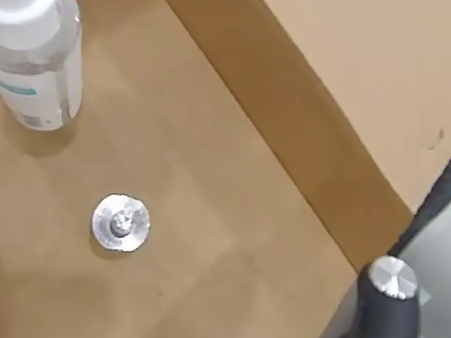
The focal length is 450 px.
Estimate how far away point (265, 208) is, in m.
0.25
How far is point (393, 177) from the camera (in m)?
0.20
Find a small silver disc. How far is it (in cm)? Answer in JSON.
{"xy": [121, 225], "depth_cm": 23.3}
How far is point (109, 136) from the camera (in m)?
0.24
